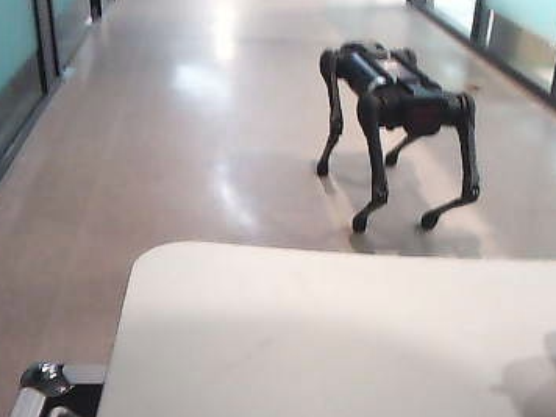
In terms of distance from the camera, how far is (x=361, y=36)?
424.4 centimetres

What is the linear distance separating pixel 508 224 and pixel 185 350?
6.142ft

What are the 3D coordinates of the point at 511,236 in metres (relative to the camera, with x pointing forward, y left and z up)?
(2.123, -0.693, -0.083)

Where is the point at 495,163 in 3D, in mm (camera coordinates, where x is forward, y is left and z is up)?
(2627, -802, 167)

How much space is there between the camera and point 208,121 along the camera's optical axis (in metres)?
2.92

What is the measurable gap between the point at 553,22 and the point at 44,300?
2576 millimetres

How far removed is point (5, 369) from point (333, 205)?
3.710 feet

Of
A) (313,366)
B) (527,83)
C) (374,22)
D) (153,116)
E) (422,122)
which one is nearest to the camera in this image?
(313,366)

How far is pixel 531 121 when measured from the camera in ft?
10.02

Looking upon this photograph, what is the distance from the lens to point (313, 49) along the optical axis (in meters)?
3.98

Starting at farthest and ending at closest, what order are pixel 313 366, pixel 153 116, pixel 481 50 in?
pixel 481 50
pixel 153 116
pixel 313 366

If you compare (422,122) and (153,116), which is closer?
(422,122)

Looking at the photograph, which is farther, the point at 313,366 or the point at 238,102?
the point at 238,102

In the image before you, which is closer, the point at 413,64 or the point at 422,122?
the point at 422,122

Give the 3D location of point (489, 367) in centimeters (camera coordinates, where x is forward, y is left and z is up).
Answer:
(48.0, -14.2, -10.7)

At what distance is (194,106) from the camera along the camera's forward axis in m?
3.08

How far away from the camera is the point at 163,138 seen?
9.006 ft

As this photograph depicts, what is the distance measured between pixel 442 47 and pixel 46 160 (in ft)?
8.28

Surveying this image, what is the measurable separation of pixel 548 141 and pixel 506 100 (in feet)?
1.64

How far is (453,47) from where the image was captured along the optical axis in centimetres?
413.4

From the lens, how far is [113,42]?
3984mm

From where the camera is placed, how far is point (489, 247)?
205.9 cm

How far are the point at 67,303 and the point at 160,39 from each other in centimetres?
265.1
